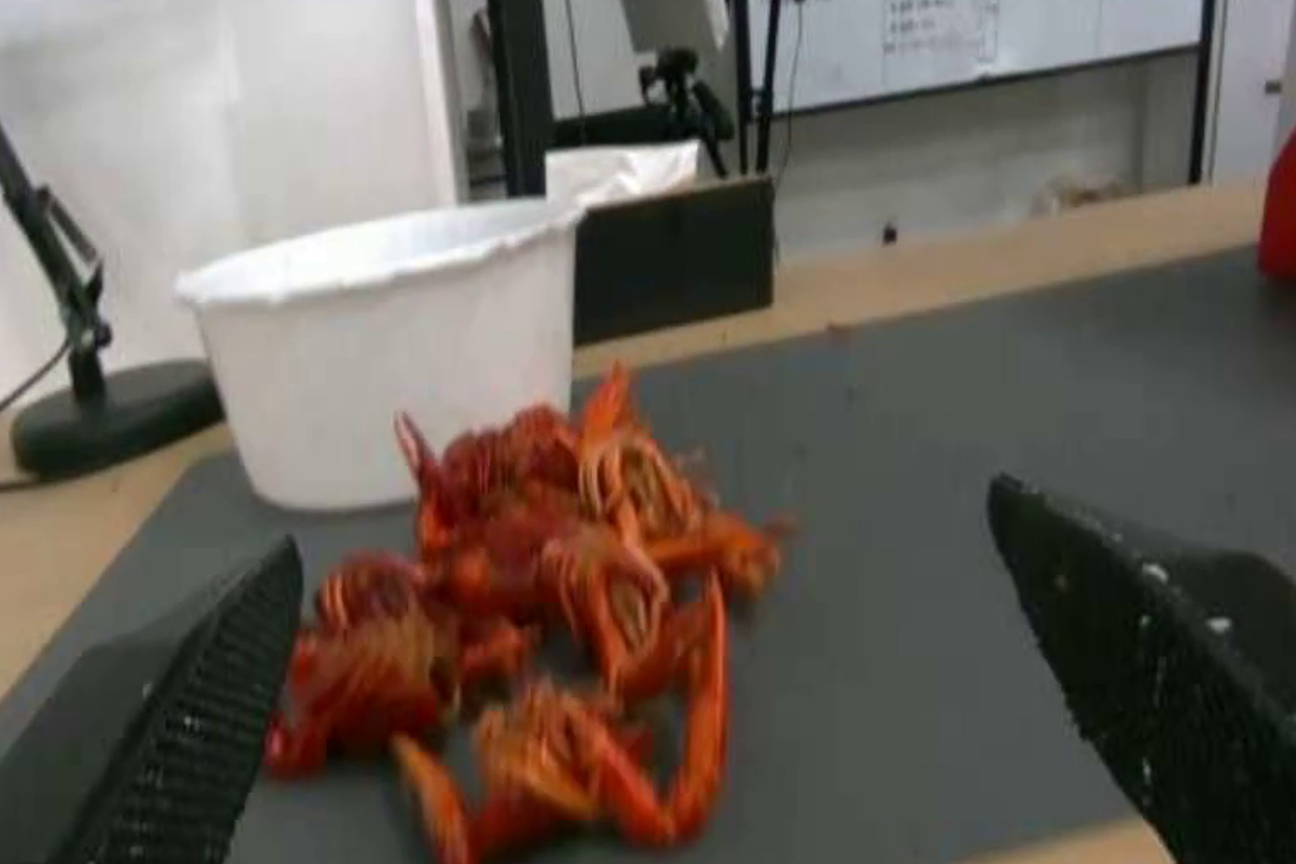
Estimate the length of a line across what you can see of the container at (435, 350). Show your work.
Actual size ≈ 18.1 cm
Endpoints: (219, 391), (570, 326)
Size in the image = √((570 − 219)² + (391 − 326)²) = 357 px
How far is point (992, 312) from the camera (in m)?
0.545
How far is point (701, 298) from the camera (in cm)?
64.7
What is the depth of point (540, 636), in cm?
28.4
